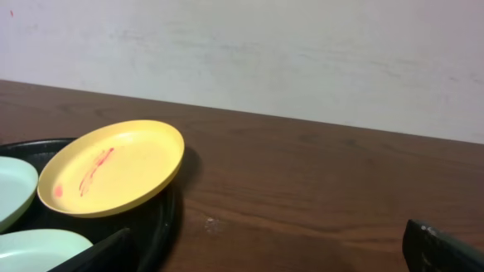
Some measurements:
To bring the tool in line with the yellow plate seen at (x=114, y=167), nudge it left.
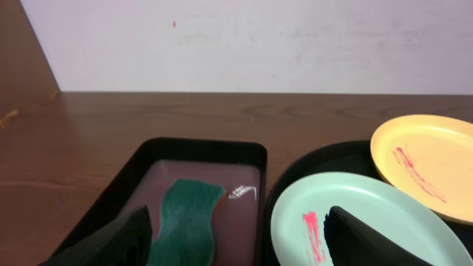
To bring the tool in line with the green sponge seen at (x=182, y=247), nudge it left.
